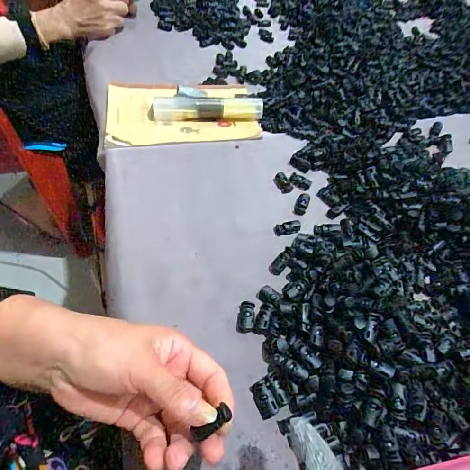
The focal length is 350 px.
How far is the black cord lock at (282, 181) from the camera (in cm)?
43.0
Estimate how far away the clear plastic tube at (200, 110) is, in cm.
49.9
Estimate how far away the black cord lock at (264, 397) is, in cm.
28.9
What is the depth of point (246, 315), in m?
0.324
